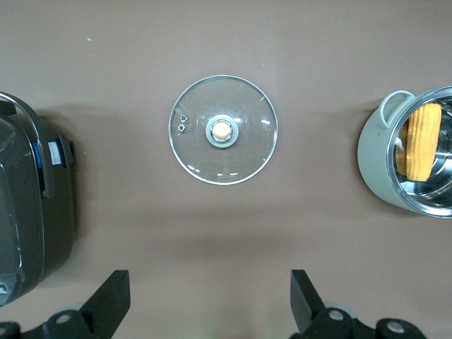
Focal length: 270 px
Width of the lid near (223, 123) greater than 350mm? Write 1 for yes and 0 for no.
0
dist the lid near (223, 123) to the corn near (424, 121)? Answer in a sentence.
The vector from the lid near (223, 123) to the corn near (424, 121) has a length of 385mm.
